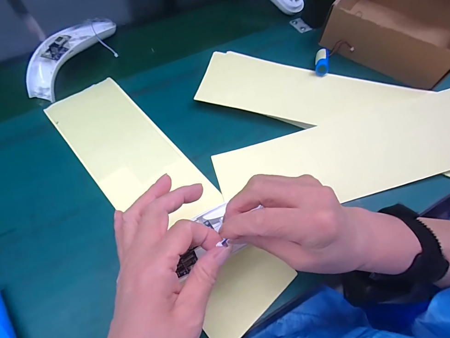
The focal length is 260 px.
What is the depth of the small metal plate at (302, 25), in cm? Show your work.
Endpoints: (289, 22), (312, 29)
Actual size ~ 4.6 cm
Apparent size = sqrt((312 - 289)**2 + (29 - 22)**2) = 24 px
Depth = focal length * actual size / apparent size = 260 * 4.6 / 24 = 49.8 cm
